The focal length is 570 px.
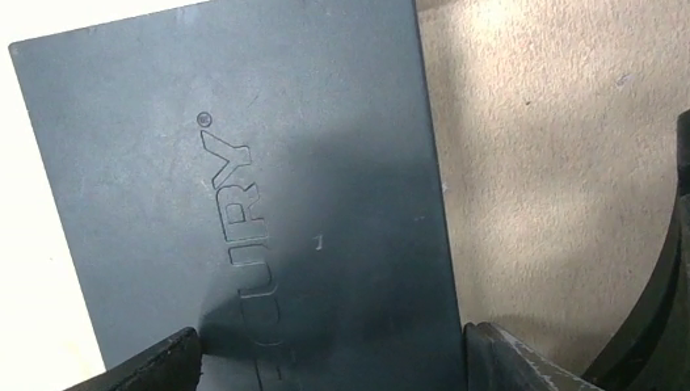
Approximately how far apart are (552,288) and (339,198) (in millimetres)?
70

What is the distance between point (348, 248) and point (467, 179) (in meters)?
0.04

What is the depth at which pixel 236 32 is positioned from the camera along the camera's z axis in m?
0.13

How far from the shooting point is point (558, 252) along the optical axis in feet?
0.50

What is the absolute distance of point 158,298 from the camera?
0.15 metres

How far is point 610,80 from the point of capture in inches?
5.65

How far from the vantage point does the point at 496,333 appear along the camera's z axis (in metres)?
0.13

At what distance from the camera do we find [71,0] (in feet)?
0.54

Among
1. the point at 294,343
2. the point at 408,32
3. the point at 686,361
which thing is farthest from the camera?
the point at 294,343

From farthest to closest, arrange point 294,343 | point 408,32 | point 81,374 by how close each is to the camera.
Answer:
point 81,374
point 294,343
point 408,32

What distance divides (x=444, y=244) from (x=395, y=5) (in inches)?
2.11

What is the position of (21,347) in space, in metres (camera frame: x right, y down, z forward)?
(-0.108, 0.051, 0.189)

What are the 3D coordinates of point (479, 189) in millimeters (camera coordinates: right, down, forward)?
(37, -1, 154)

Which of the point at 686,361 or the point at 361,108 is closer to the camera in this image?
the point at 686,361

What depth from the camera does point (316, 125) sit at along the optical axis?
0.423 feet

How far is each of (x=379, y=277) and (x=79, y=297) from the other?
0.346ft

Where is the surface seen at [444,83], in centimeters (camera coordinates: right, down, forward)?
(2.6, -2.9, 15.1)

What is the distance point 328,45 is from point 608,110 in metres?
0.07

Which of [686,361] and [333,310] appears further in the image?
[333,310]

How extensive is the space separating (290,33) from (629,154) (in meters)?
0.09

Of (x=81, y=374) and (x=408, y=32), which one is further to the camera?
(x=81, y=374)

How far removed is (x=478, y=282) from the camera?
0.522 ft

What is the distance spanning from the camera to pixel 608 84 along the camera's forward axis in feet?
0.47
